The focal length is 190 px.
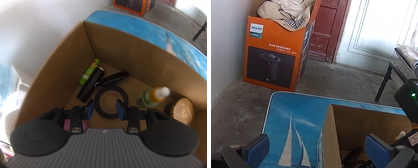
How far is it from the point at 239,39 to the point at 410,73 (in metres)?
1.263

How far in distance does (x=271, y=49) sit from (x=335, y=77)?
0.817 meters

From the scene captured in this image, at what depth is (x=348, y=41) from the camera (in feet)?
6.780

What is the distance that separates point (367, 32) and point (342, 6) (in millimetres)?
400

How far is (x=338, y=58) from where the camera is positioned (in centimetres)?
216.0

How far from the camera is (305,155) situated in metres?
0.354

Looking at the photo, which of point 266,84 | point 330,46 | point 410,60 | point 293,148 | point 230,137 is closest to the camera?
point 293,148

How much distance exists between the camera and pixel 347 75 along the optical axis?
1.997m

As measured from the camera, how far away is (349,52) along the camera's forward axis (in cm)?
212.4

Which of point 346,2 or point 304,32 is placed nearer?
point 304,32

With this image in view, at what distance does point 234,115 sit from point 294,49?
1.915 ft

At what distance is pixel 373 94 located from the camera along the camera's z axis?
175.0 centimetres

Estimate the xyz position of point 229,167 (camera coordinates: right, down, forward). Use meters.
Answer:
(-0.038, 0.037, 0.072)

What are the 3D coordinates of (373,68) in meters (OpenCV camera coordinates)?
(0.708, -0.192, 2.190)

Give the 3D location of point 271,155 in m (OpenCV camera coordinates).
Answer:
(-0.084, 0.137, 0.337)

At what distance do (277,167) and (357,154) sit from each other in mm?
165

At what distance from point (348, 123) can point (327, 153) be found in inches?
3.73

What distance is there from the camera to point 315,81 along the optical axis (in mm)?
1718

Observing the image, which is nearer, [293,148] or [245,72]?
[293,148]

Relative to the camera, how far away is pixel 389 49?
2076 millimetres

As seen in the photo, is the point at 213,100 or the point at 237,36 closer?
the point at 213,100

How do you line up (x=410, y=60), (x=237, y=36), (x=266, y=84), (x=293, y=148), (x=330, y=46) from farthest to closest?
(x=330, y=46) → (x=266, y=84) → (x=237, y=36) → (x=410, y=60) → (x=293, y=148)

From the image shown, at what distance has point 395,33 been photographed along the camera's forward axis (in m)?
1.984
